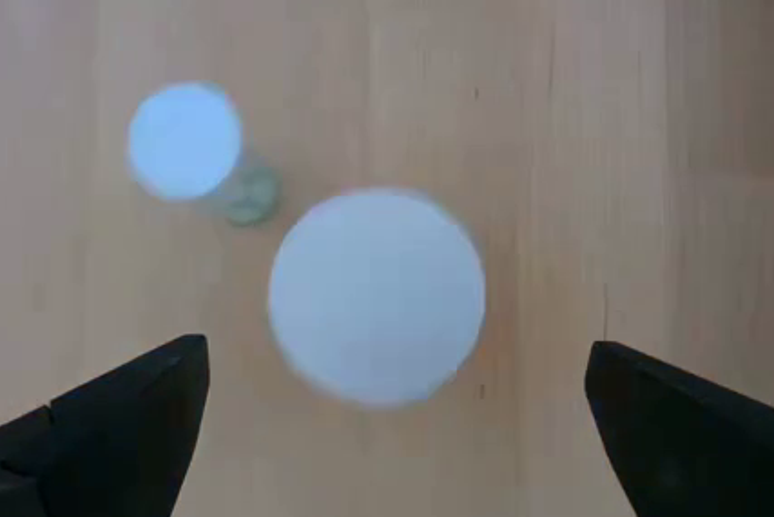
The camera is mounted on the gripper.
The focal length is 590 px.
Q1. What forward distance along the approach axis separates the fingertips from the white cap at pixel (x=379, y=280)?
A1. 0.7 inches.

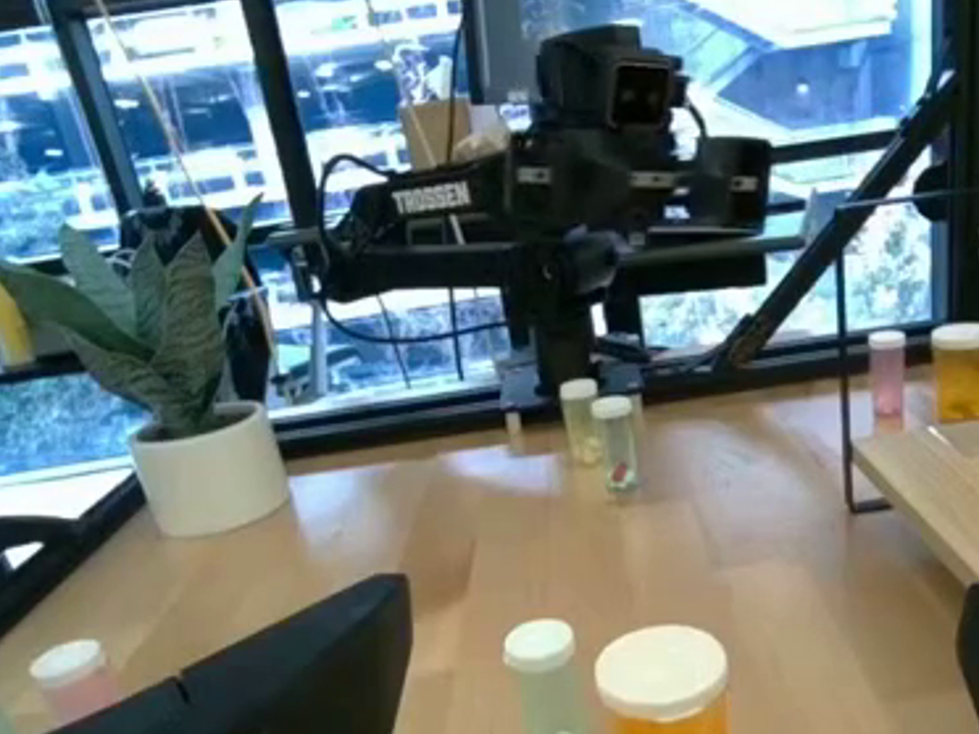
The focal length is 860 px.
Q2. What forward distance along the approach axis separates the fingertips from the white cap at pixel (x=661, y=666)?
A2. 6.2 inches.

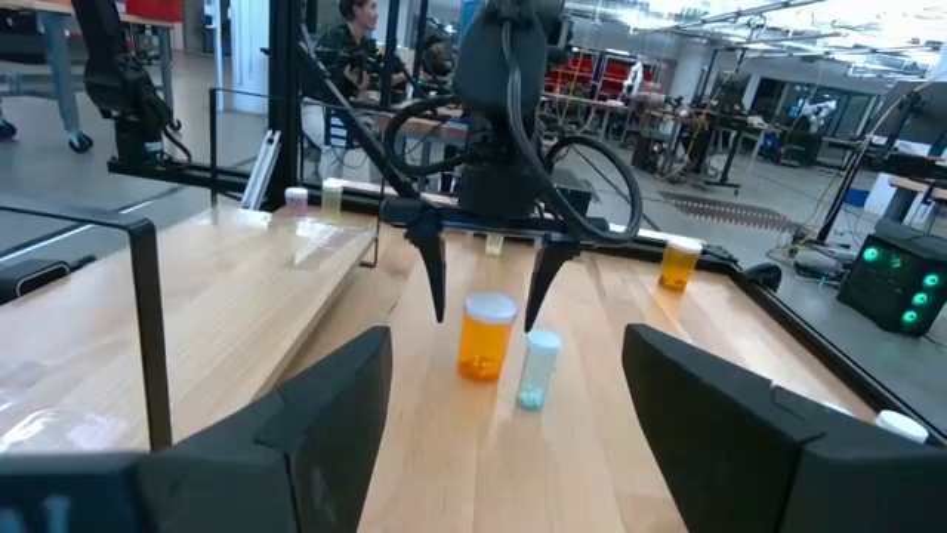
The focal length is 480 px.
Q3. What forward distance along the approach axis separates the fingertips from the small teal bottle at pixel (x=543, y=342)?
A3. 8.9 inches.

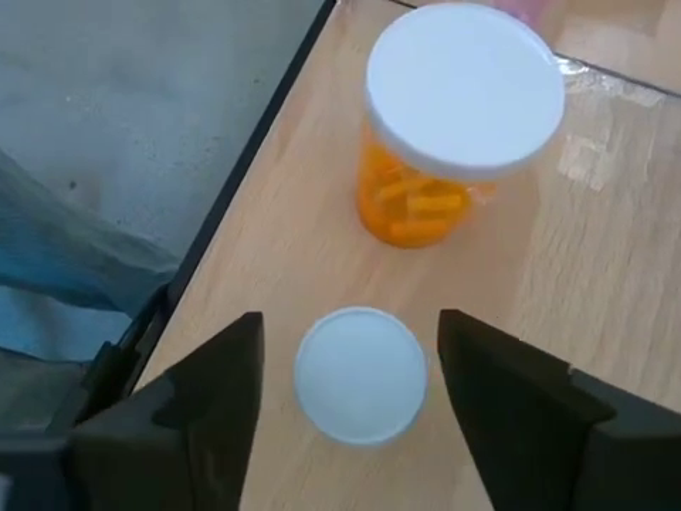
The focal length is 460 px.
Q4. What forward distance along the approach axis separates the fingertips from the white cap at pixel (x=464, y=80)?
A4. 0.6 inches.

